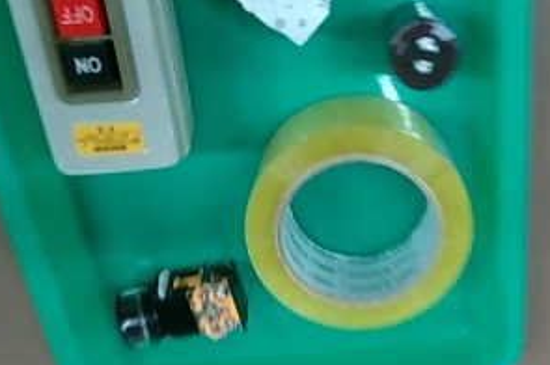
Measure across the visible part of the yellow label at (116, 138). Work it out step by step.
True size ≈ 2.9 cm
Edges: (75, 141), (142, 137)
Size in pixels = √((142 - 75)² + (141 - 137)²) = 67 px
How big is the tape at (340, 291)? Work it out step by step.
True size ≈ 11.7 cm
Edges: (302, 113), (406, 319)
Size in pixels = √((406 - 302)² + (319 - 113)²) = 231 px
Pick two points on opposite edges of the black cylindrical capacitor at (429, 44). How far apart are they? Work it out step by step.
True size ≈ 2.9 cm
Edges: (390, 44), (457, 44)
Size in pixels = 457 - 390 = 67 px
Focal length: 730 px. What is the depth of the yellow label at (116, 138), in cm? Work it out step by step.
Depth = focal length × true size / size in pixels = 730 × 2.9 / 67 = 31.6 cm
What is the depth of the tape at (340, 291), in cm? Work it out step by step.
Depth = focal length × true size / size in pixels = 730 × 11.7 / 231 = 37.0 cm
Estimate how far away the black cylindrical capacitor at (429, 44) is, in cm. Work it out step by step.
Depth = focal length × true size / size in pixels = 730 × 2.9 / 67 = 31.6 cm
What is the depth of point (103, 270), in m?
0.41
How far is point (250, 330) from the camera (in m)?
0.43
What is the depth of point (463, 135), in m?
0.38
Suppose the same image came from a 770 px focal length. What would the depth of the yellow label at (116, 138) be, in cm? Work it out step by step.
Depth = focal length × true size / size in pixels = 770 × 2.9 / 67 = 33.3 cm
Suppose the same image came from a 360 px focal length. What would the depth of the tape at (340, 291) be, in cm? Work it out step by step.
Depth = focal length × true size / size in pixels = 360 × 11.7 / 231 = 18.2 cm
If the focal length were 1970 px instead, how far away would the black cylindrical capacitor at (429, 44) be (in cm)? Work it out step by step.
Depth = focal length × true size / size in pixels = 1970 × 2.9 / 67 = 85.3 cm
